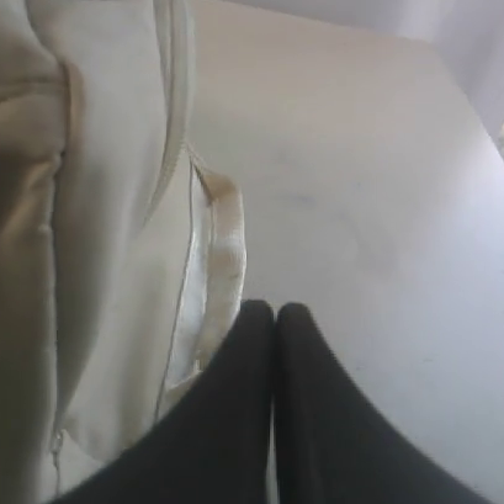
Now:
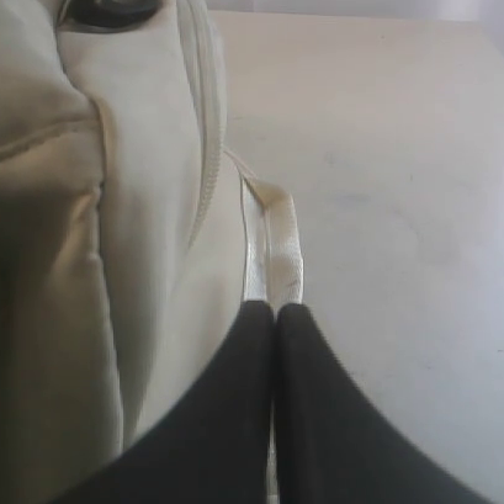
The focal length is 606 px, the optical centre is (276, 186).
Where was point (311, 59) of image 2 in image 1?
[271, 55]
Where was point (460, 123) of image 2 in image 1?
[408, 138]
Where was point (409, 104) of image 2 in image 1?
[363, 112]
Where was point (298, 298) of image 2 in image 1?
[239, 292]
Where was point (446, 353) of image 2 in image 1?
[373, 359]
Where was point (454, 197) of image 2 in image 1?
[395, 209]
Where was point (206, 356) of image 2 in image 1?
[135, 341]
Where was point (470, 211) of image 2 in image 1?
[409, 224]
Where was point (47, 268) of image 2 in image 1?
out of view
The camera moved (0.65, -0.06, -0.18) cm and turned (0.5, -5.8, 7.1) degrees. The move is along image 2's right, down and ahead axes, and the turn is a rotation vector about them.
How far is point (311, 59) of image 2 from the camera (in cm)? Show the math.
Same point in image 1: (271, 55)
Lens distortion: small
Without the rotation = (271, 55) rotated by (-0.5, 5.8, -7.1) degrees = (316, 58)
Parallax in x = 316 - 311 = 5 px, too small to triangulate
Depth ≈ 59.8 cm
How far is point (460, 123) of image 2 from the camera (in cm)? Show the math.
Same point in image 1: (408, 138)
Lens distortion: small
Without the rotation = (408, 138) rotated by (-0.5, 5.8, -7.1) degrees = (467, 122)
Parallax in x = 467 - 460 = 7 px, too small to triangulate
Depth ≈ 50.7 cm
